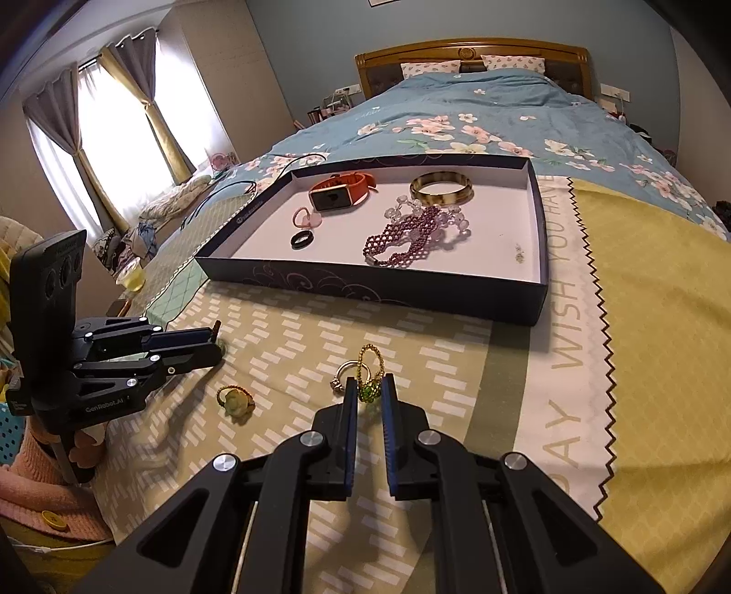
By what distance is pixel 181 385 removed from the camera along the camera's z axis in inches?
7.03

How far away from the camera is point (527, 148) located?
1.647ft

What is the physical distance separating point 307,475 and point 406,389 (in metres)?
0.078

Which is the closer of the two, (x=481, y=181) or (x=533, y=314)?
(x=533, y=314)

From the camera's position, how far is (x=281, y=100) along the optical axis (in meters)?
2.157

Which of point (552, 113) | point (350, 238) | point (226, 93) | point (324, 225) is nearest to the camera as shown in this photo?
point (350, 238)

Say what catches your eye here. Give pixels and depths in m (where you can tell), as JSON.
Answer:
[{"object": "gold ring", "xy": [345, 373]}, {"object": "green-yellow charm", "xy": [235, 401], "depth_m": 0.147}, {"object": "dark blue box tray", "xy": [411, 293], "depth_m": 0.159}]

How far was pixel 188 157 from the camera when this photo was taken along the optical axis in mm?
1837

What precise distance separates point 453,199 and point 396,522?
244 millimetres

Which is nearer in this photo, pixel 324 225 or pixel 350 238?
pixel 350 238

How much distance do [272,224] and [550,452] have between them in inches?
13.05

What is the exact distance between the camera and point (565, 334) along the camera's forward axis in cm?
12.8

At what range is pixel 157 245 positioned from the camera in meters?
1.632

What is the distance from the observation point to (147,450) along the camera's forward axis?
14.4cm

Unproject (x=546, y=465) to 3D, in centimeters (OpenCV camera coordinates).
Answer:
(7.7, 6.4, 9.0)

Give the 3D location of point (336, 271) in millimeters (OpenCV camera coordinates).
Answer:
(-19, -28, 169)

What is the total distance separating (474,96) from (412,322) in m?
1.454

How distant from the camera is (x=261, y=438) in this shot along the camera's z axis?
0.138 meters
